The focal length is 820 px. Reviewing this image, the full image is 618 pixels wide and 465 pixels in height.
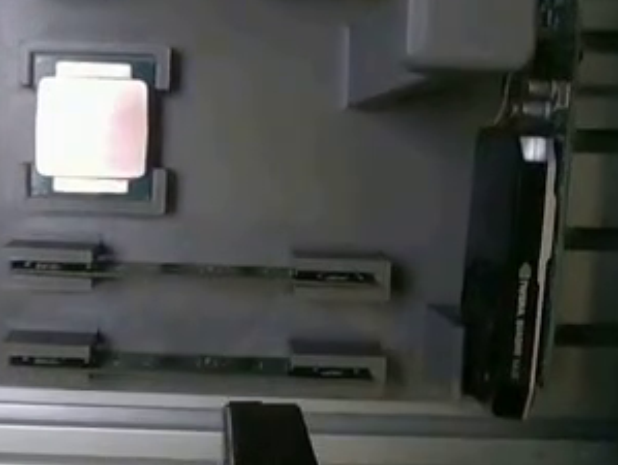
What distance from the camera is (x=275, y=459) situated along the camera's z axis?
0.133m

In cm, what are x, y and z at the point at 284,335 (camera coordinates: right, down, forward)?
(-1.0, 4.1, 32.5)

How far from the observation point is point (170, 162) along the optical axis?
0.315 metres

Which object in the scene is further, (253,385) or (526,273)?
(253,385)

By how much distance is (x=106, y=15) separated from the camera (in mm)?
307

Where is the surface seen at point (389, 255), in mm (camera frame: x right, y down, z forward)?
(31, 9, 327)

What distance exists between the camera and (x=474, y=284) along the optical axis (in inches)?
11.47

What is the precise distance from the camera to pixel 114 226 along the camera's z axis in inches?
12.38

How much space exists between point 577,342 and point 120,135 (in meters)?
0.202

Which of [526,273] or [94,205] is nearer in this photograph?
[526,273]

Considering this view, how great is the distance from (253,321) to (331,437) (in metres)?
0.059

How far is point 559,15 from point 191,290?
164mm

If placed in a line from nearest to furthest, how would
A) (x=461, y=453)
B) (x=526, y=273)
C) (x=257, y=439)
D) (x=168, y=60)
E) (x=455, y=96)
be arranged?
(x=257, y=439) < (x=526, y=273) < (x=168, y=60) < (x=455, y=96) < (x=461, y=453)

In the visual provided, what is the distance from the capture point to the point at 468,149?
32.7 centimetres

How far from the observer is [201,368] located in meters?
0.324

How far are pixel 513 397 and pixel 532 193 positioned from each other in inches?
2.54

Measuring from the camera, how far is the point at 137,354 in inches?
12.61

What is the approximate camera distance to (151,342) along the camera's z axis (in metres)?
0.320

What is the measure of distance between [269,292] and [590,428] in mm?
143

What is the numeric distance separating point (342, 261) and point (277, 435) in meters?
0.166

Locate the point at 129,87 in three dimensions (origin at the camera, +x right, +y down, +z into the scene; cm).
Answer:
(-6.7, -5.4, 29.7)

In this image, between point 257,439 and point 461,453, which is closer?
point 257,439

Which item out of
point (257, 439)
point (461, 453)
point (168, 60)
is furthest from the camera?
point (461, 453)
